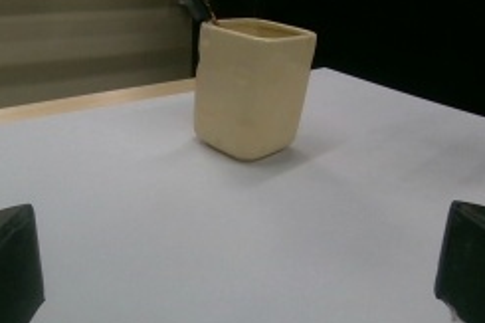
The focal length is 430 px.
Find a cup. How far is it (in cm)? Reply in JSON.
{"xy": [254, 84], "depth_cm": 34.8}
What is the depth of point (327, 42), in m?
1.19
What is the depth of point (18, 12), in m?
1.40
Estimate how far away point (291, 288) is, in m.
0.25
